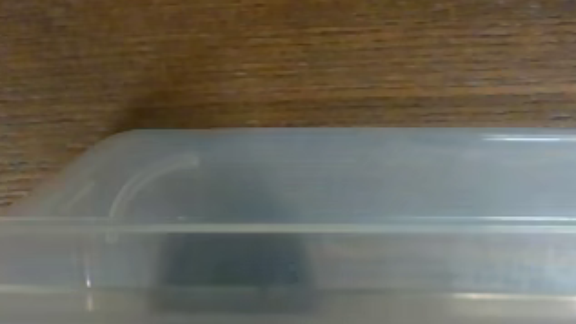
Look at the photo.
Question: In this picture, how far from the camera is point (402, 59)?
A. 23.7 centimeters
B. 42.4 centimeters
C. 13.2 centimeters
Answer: C

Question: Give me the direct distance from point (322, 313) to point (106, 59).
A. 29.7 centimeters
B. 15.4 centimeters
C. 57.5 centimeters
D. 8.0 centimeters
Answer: D

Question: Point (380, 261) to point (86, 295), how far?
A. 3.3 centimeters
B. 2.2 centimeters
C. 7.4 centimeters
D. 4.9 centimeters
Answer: C

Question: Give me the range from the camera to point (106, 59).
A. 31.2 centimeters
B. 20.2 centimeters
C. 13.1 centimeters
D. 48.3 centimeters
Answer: C

